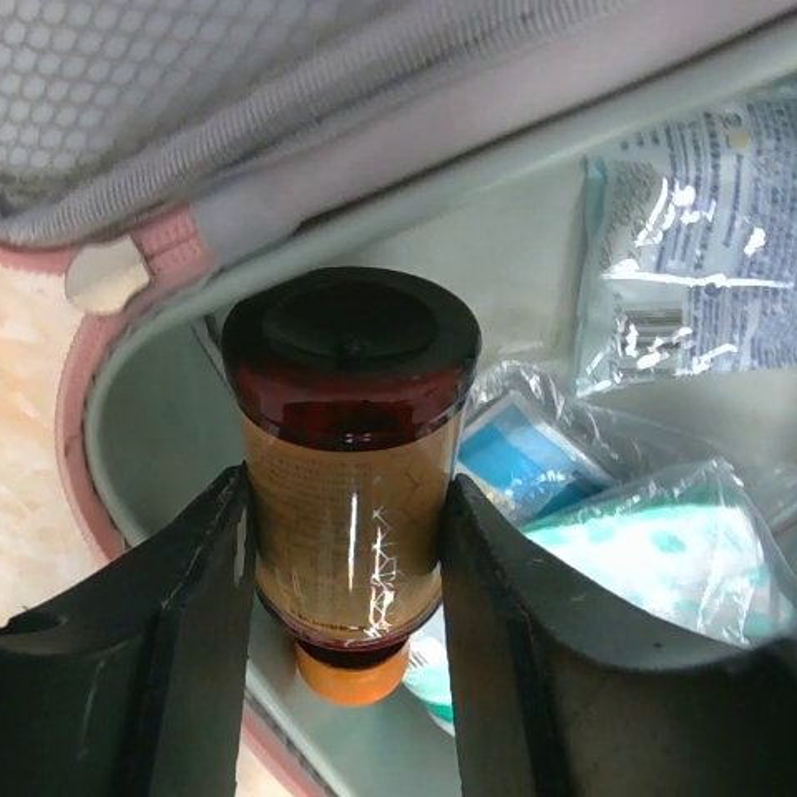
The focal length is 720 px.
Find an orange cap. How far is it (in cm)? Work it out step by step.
Pixel: (351, 688)
Opposite edges: (303, 676), (403, 674)
Apparent size = sqrt((403 - 303)^2 + (676 - 674)^2) = 100 px
Physical size ≈ 2.1 cm
Depth = focal length * physical size / apparent size = 720 * 2.1 / 100 = 15.1 cm
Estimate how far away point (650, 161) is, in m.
0.151
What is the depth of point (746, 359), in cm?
17.8
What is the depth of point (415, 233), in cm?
17.4
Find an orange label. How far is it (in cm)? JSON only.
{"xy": [346, 502], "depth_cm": 11.6}
